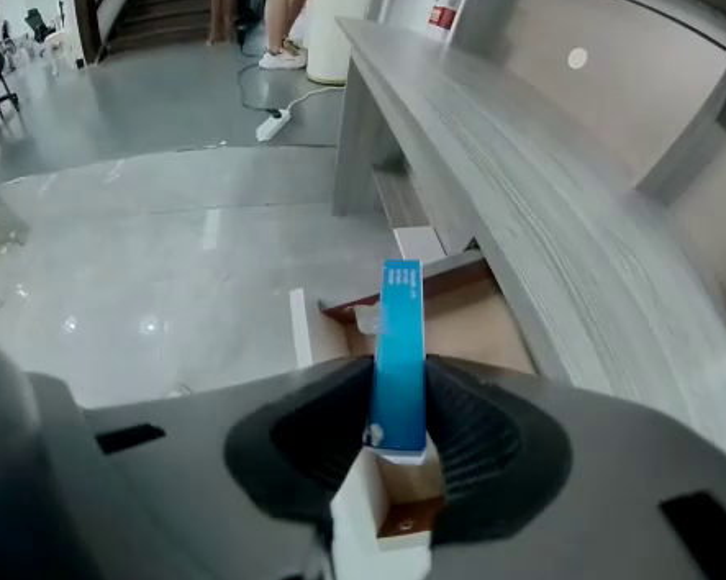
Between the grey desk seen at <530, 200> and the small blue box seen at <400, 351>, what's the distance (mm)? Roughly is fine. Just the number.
114
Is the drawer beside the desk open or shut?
It is open.
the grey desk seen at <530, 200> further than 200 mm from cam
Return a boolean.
False
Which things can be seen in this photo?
There is a blue box, a gripper, a grey desk, a drawer, a power strip, some steps and part of a person.
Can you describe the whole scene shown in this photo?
A gripper with black fingers holds a slim blue box above an open drawer beside a grey wood-grain desk. The floor is grey and shiny, with a white power strip lying on it. In the background, a person's lower legs and light-coloured shoes can be seen near some steps.
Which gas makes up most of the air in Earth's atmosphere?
Nitrogen makes up most of the air in Earth's atmosphere.
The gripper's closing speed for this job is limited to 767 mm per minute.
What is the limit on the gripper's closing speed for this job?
The gripper's closing speed is limited to 767 mm per minute.
